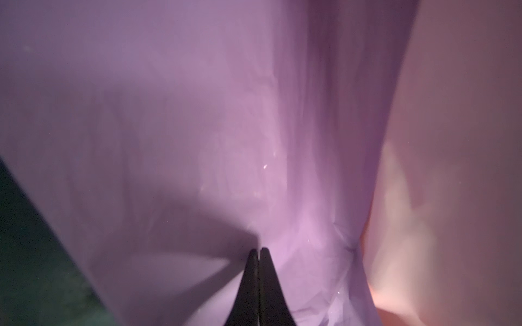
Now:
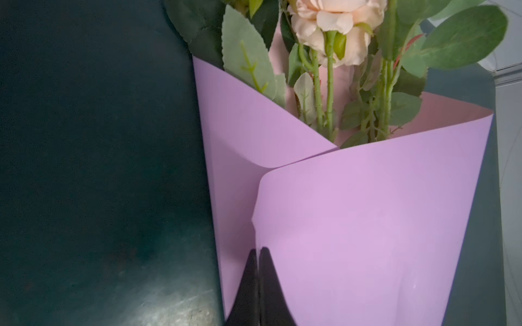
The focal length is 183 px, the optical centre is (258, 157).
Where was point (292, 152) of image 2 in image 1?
out of view
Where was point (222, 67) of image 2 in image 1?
out of view
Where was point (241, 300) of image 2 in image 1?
on the gripper
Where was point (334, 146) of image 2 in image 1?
out of view
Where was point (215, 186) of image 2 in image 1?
out of view
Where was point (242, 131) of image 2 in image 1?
out of view
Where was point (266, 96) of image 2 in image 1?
out of view
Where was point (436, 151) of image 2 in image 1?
out of view
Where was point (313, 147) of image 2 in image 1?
out of view
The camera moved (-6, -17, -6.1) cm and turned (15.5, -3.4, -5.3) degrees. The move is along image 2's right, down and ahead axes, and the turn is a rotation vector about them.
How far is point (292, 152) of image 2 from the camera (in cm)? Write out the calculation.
Match in image 1: out of view, so can't triangulate
Depth by eye ≈ 11.2 cm
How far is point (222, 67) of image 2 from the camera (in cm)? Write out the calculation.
Match in image 1: out of view, so can't triangulate
Depth by eye ≈ 11.6 cm
